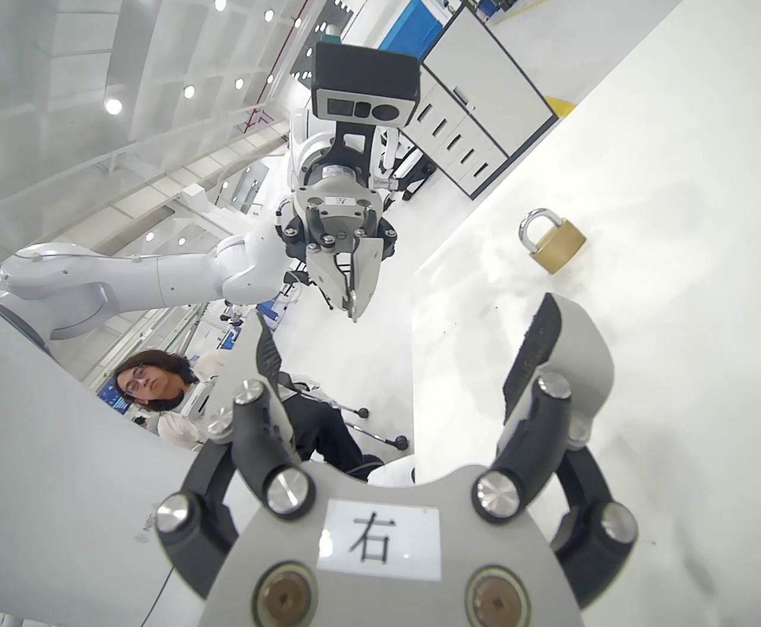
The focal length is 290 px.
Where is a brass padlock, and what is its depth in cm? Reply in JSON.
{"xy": [553, 240], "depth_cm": 25.1}
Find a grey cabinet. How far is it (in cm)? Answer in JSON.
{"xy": [475, 119], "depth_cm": 187.2}
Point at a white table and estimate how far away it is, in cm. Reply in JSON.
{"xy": [654, 178], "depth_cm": 22.0}
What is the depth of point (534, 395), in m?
0.071
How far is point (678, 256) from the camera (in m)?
0.178
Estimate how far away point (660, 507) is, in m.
0.126
